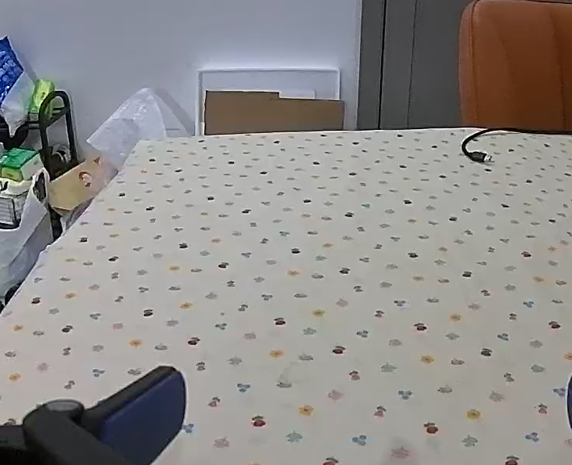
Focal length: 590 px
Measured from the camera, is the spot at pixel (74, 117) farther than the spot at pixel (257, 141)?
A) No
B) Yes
B)
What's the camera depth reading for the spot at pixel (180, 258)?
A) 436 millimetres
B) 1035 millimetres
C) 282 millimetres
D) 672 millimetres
A)
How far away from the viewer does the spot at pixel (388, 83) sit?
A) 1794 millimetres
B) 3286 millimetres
A)
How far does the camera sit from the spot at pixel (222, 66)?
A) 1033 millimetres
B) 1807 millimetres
B)
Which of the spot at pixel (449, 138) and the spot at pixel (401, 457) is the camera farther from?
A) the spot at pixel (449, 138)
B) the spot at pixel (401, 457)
A)
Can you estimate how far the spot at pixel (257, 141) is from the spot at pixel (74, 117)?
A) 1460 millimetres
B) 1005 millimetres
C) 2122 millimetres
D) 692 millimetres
A)
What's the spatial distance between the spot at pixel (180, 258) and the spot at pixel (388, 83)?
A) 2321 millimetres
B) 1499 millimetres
B)
